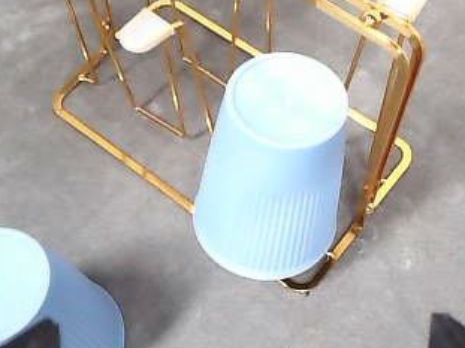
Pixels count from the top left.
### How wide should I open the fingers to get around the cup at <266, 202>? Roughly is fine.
Roughly 6 centimetres.

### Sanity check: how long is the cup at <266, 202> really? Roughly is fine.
It measures roughly 12 centimetres.

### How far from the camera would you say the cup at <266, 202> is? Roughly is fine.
About 31 centimetres from the camera.

